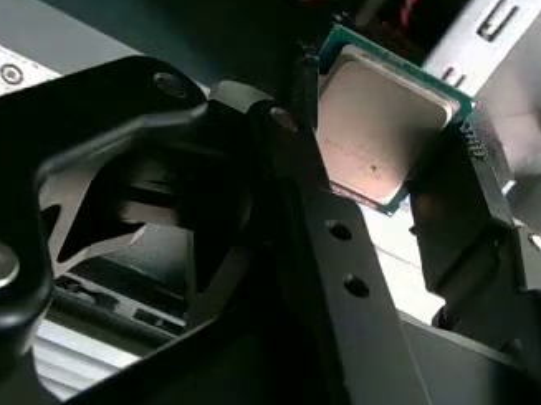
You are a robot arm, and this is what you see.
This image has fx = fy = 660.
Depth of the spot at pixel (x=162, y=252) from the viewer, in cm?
23.3
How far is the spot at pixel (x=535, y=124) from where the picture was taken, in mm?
356
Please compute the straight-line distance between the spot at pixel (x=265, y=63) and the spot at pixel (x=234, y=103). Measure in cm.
11.1
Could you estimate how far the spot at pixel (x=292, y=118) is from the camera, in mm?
114
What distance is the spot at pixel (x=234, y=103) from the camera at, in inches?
4.8
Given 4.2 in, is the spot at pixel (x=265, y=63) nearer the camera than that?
no
